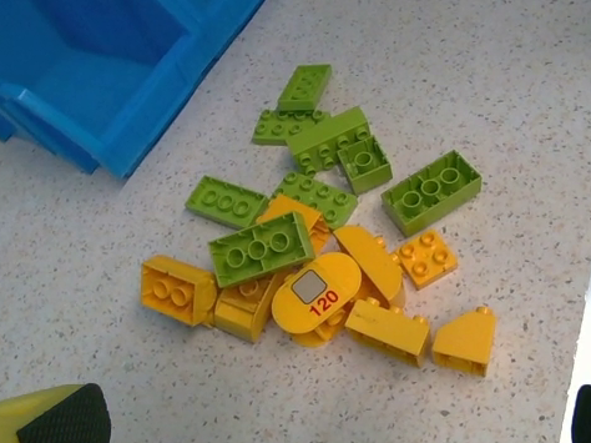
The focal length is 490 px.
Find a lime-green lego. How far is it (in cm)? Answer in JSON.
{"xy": [417, 202], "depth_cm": 34.6}
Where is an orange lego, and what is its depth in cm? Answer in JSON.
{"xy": [425, 256], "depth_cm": 32.7}
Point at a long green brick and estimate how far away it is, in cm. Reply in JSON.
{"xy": [301, 96], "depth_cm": 41.2}
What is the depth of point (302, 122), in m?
0.413
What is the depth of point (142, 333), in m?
0.359
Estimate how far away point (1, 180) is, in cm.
47.9
